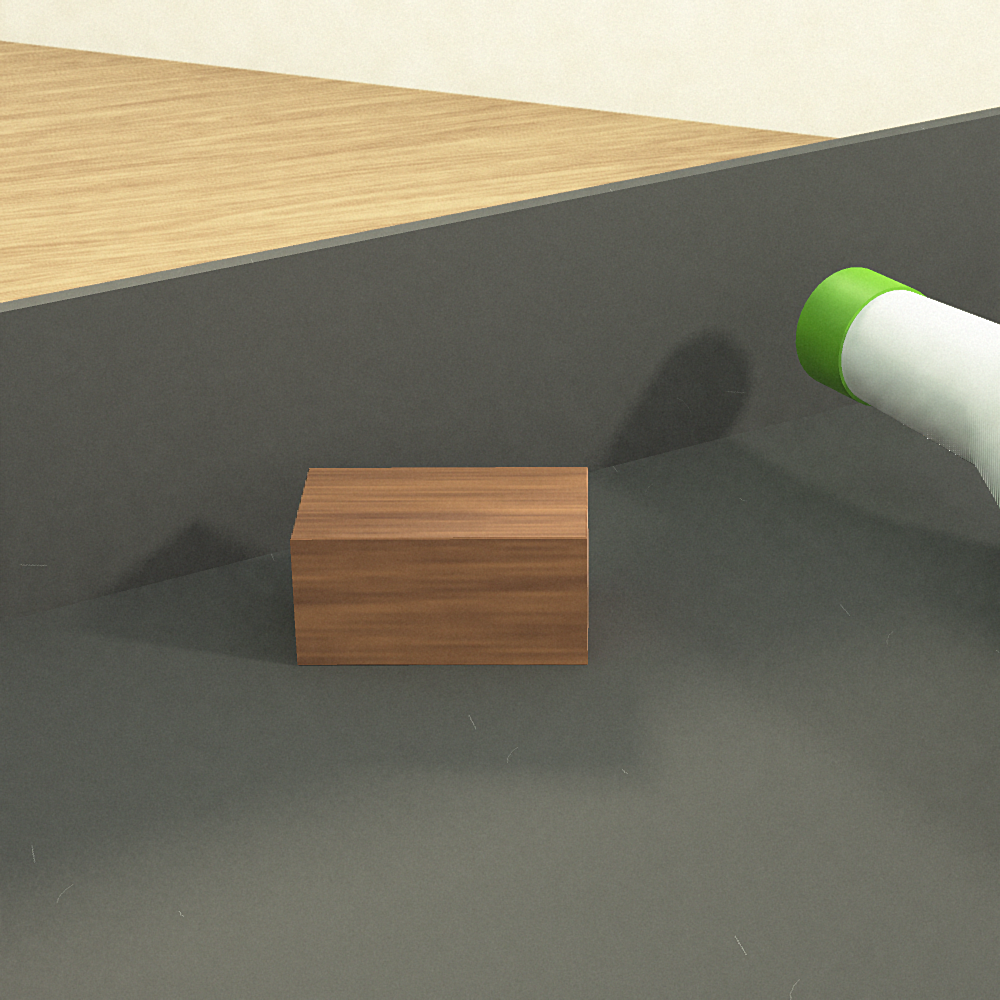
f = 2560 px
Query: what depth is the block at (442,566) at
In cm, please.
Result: approximately 53.8 centimeters
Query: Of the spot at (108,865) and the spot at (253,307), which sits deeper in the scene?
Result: the spot at (253,307)
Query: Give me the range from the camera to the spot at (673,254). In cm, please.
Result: approximately 63.1 centimeters
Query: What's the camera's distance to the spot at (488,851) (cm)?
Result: approximately 48.0 centimeters
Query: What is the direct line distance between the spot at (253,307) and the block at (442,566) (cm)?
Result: approximately 8.1 centimeters
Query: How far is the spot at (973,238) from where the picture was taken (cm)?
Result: approximately 68.0 centimeters
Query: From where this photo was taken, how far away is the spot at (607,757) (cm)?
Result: approximately 51.1 centimeters
